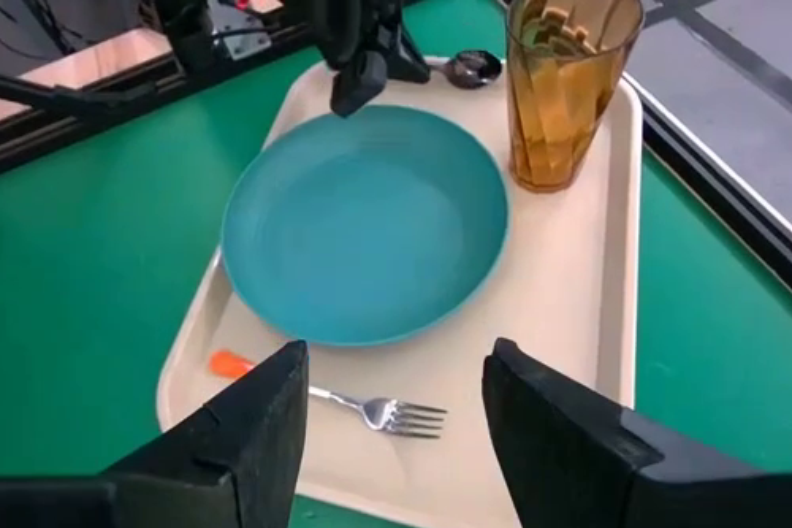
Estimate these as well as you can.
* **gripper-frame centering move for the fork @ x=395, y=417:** 16 mm to the right, 175 mm down
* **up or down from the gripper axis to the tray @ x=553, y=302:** down
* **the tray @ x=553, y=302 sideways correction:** 142 mm to the right
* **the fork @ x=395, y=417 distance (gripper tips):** 288 mm
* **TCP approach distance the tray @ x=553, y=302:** 278 mm
